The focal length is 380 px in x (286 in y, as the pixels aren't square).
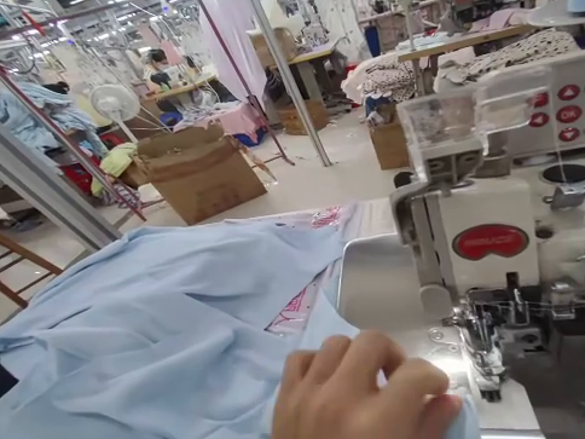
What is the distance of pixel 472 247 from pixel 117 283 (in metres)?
0.47

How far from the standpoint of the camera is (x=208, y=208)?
2422 mm

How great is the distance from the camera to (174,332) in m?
0.42

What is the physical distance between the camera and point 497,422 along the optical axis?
0.618ft

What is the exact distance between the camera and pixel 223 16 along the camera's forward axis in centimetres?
276.5

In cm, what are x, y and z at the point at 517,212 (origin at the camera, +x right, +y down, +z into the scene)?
(10.3, -0.4, 16.6)

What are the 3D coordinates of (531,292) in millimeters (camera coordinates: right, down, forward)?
(117, 47, 177)

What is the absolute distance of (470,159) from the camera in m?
0.14

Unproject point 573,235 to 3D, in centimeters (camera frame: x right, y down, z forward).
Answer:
(13.2, 1.0, 16.8)

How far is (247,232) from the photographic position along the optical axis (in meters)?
0.53

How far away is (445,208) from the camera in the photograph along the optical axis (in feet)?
0.57

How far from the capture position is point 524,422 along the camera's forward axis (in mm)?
184

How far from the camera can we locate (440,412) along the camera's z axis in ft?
0.62

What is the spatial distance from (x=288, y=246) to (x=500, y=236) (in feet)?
1.15
